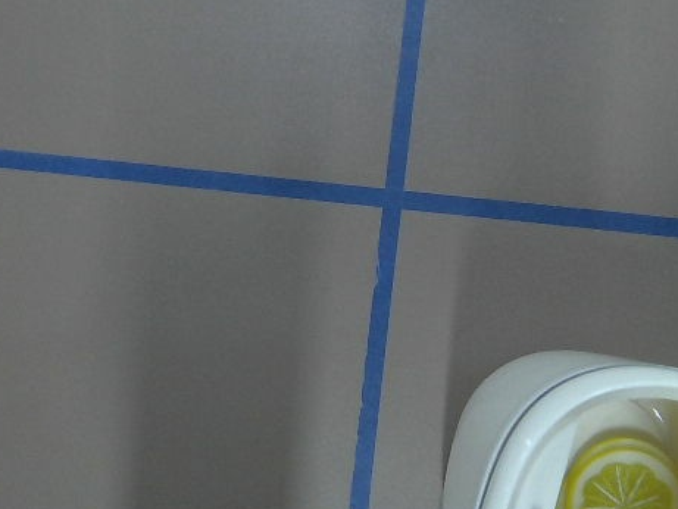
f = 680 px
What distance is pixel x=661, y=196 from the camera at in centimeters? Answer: 35.3 centimetres.
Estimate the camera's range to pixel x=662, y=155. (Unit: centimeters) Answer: 35.5 centimetres.
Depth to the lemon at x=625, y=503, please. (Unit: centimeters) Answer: 32.9 centimetres.
